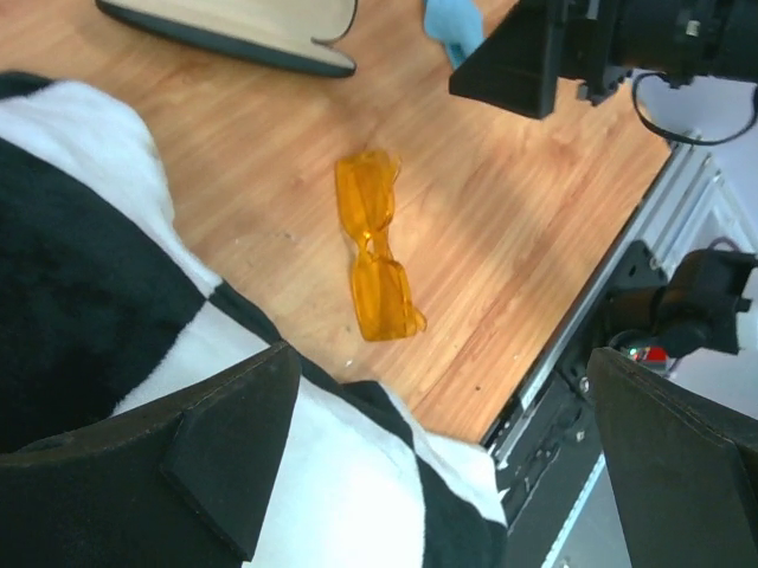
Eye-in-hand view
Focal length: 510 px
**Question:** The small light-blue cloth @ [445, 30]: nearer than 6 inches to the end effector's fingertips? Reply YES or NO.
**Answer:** NO

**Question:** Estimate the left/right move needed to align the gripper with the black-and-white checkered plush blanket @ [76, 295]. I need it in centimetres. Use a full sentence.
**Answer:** The side-to-side move that centers the gripper on the black-and-white checkered plush blanket @ [76, 295] is 12.9 centimetres left.

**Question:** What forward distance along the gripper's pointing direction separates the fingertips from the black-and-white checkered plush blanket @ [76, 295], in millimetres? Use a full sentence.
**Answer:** Counting only the direction the gripper points, the black-and-white checkered plush blanket @ [76, 295] is ahead of the jaw tips by 29 millimetres.

